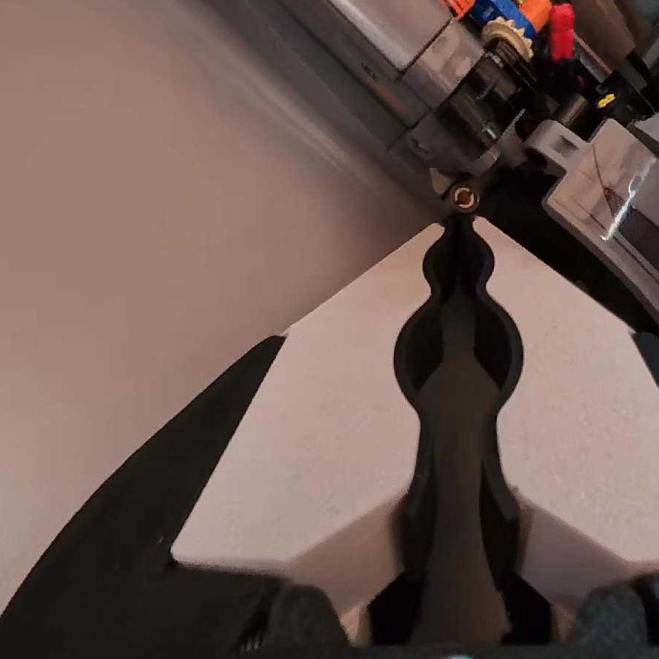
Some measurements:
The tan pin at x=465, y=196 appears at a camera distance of 5 inches.
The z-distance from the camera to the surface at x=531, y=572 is 3 inches.
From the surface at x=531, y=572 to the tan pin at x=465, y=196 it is 3 inches.
